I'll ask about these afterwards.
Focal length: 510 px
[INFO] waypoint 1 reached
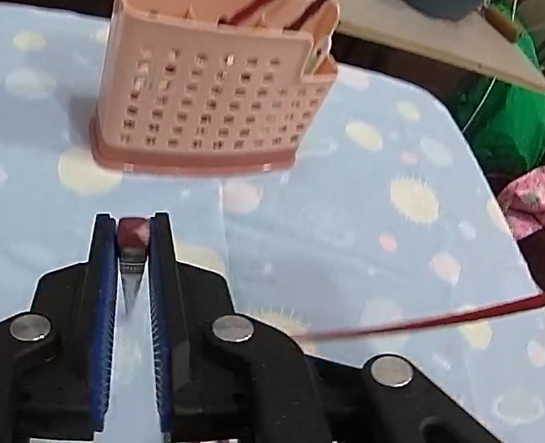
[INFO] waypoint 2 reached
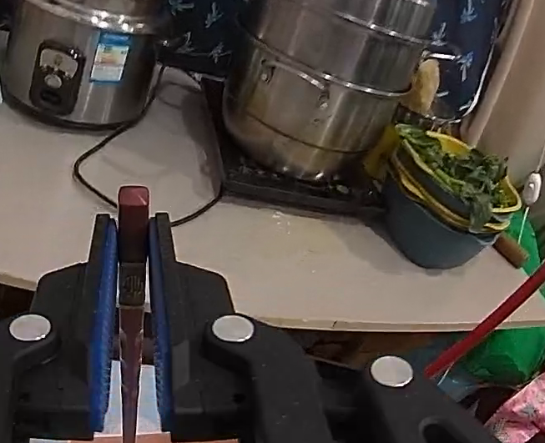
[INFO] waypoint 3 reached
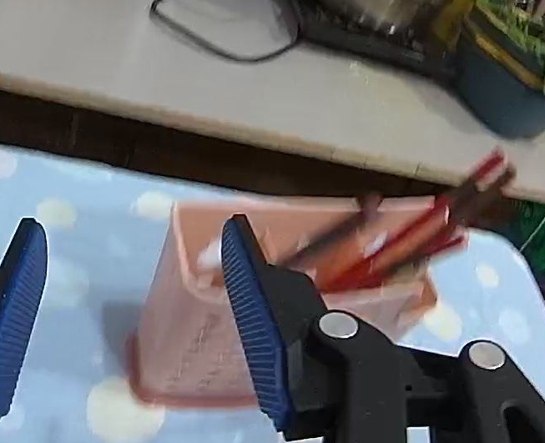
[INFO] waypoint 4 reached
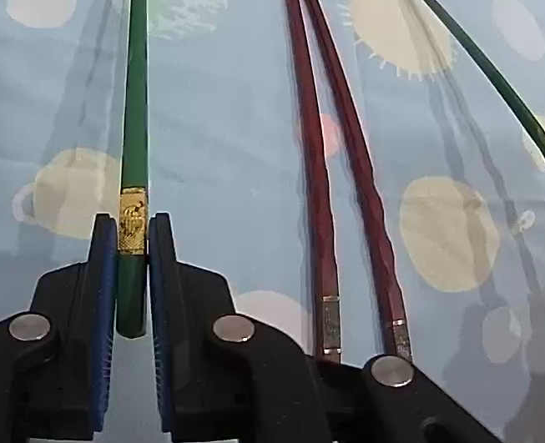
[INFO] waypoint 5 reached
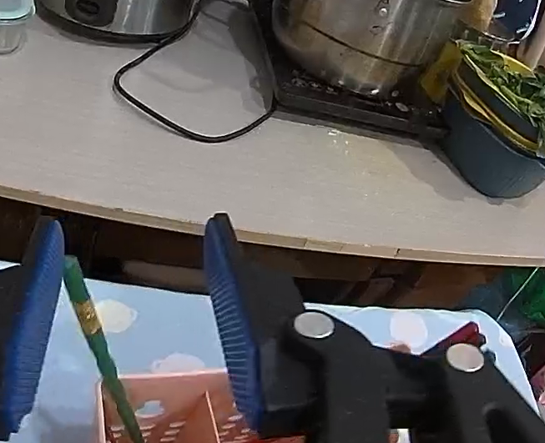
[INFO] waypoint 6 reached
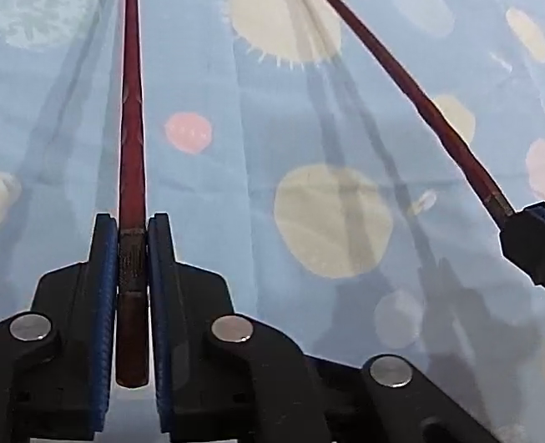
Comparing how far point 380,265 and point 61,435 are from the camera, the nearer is point 61,435.
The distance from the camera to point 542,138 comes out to 28.1 centimeters.
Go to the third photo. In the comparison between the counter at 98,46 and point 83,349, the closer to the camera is point 83,349.
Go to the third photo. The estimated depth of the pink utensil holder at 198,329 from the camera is 26.0 centimeters.
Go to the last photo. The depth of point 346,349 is 19.6 centimeters.
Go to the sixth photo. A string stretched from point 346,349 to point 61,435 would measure 14.0 centimeters.
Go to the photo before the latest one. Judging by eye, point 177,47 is 71.5 centimeters from the camera.
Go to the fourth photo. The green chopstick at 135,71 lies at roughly 16.0 centimeters from the camera.
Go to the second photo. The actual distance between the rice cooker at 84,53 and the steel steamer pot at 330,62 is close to 33.4 centimeters.
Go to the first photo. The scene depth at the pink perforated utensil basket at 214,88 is 36.4 centimeters.
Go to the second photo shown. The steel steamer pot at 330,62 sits 64.8 centimeters from the camera.
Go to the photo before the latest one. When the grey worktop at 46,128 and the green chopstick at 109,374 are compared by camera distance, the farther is the grey worktop.
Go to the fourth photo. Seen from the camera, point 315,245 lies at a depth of 18.4 centimeters.
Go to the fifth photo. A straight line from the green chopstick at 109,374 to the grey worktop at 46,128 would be 35.9 centimeters long.
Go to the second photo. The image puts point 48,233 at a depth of 54.5 centimeters.
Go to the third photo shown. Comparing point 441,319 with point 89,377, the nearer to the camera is point 89,377.
